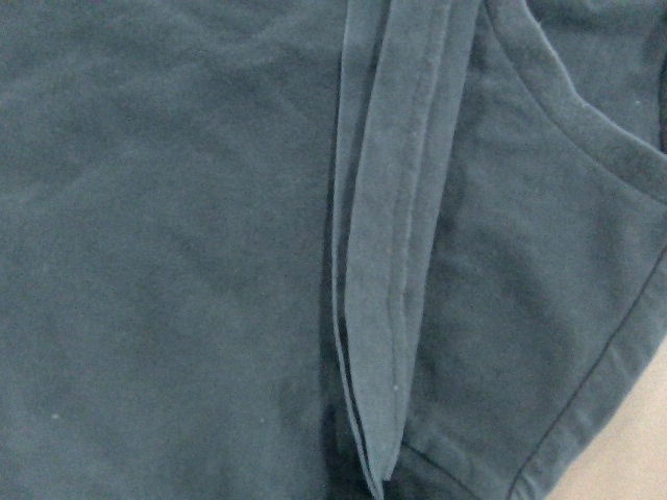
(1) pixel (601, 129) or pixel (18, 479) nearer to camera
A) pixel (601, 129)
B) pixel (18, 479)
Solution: B) pixel (18, 479)
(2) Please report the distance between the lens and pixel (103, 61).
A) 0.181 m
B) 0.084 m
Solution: A) 0.181 m
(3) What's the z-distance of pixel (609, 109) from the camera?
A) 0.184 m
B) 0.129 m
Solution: A) 0.184 m
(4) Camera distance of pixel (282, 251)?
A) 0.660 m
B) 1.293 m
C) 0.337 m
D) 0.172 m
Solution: D) 0.172 m
